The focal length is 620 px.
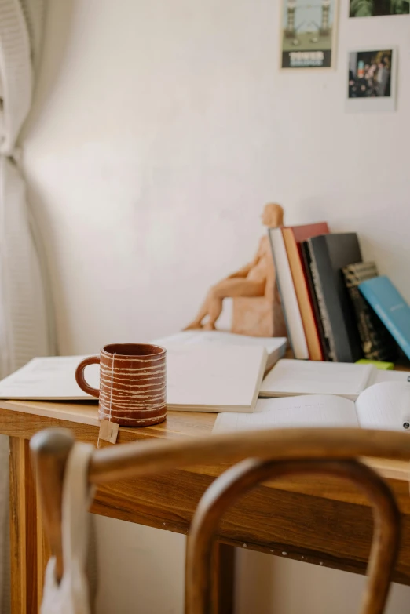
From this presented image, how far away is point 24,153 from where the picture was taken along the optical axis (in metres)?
1.62

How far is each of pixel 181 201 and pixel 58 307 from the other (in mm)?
457

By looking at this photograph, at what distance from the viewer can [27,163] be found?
1620mm

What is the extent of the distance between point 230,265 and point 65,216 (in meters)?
0.47

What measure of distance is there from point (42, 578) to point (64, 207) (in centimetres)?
95

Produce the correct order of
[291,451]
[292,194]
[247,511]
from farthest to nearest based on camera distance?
[292,194]
[247,511]
[291,451]

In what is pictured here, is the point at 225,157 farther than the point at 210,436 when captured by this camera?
Yes

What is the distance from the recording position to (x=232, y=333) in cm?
128

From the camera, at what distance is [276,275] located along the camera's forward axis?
117 centimetres

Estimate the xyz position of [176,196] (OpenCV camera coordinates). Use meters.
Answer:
(-0.07, -0.26, 1.48)

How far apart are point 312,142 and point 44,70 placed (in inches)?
28.2

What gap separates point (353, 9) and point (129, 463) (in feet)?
3.89

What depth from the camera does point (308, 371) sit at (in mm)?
1053

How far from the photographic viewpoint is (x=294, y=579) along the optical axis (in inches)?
56.7

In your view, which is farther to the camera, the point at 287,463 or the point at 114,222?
the point at 114,222

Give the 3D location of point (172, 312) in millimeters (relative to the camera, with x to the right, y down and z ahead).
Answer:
(-79, 13, 1517)

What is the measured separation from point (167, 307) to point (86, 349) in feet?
0.91

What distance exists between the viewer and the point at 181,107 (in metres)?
1.44

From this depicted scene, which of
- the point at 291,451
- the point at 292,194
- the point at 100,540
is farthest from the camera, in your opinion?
the point at 100,540

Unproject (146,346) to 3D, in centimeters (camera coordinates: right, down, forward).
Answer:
(-8, 6, 86)

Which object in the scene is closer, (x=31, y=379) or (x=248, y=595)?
(x=31, y=379)

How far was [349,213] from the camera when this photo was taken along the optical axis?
1.32 m

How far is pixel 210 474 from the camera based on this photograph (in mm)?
754
